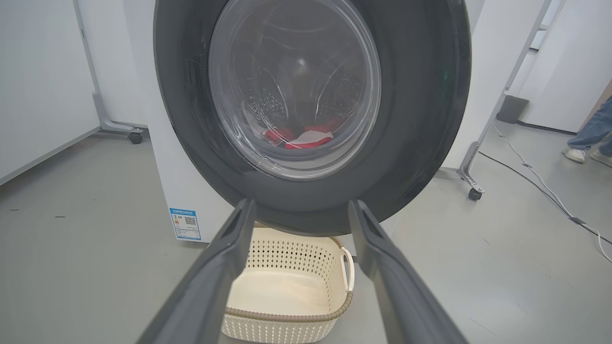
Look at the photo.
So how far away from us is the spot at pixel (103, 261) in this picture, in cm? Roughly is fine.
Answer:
I'd estimate 58 centimetres.
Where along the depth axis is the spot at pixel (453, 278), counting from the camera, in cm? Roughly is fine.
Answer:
Somewhere near 69 centimetres.
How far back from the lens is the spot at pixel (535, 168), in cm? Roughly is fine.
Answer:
162 centimetres from the camera.
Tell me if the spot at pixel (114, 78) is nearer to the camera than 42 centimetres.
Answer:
No
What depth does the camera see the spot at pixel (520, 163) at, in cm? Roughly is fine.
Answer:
Depth: 168 centimetres.
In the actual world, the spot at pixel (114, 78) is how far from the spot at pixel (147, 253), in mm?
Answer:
About 858 millimetres apart.
